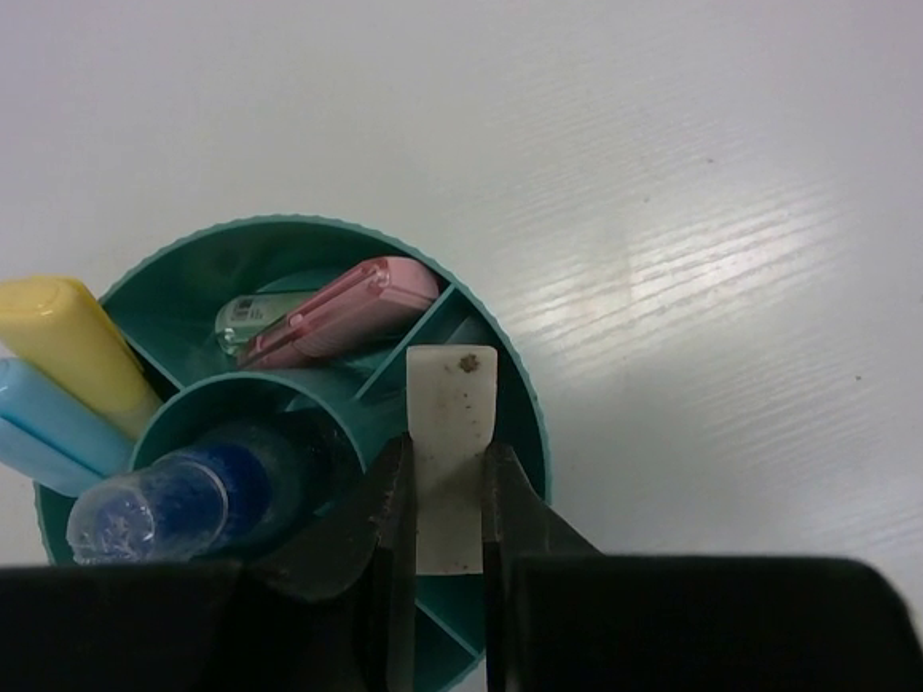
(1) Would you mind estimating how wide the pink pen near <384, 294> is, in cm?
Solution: 1.9cm
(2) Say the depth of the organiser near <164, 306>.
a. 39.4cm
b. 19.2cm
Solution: b
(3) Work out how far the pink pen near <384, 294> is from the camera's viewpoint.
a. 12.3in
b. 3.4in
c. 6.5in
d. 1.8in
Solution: c
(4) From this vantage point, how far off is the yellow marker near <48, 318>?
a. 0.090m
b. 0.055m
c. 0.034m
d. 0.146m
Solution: d
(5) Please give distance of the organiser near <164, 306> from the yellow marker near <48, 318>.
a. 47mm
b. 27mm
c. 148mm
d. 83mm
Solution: a
